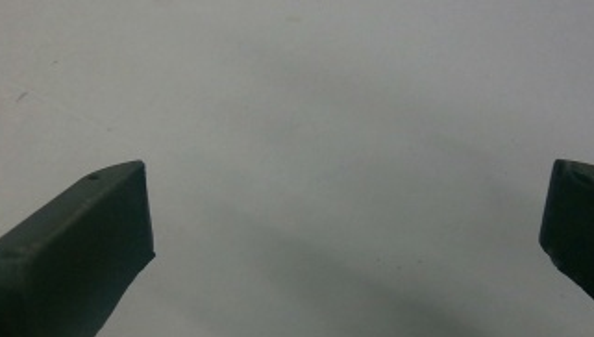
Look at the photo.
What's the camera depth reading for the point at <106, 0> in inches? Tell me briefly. Roughly 7.1 inches from the viewpoint.
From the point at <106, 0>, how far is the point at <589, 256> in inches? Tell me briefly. About 7.9 inches.
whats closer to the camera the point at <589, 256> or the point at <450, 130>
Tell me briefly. The point at <589, 256>, by the look of it.
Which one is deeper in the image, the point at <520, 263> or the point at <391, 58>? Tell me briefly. It's the point at <391, 58>.
